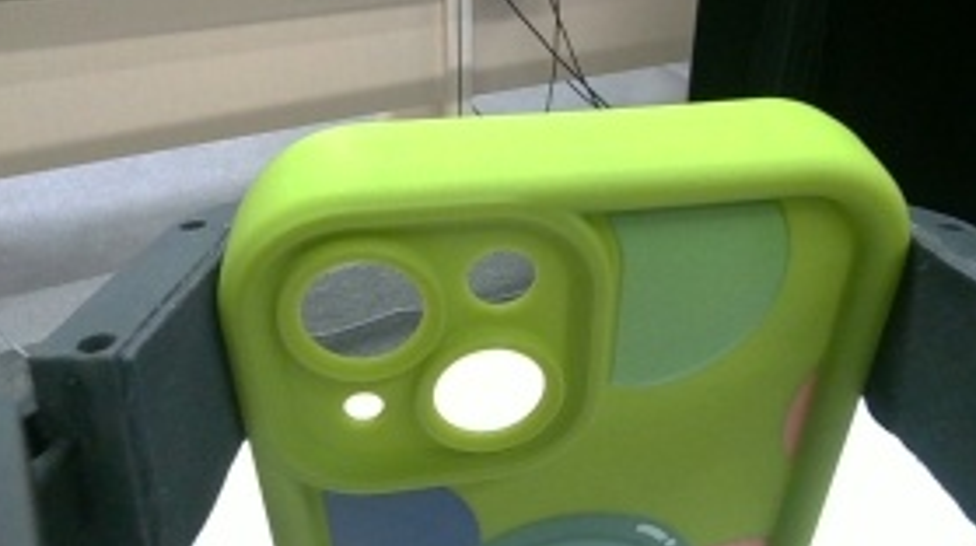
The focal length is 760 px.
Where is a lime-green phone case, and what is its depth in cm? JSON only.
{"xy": [554, 302], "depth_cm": 8.4}
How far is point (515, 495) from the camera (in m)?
0.094
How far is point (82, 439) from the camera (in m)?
0.067
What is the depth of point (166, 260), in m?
0.081
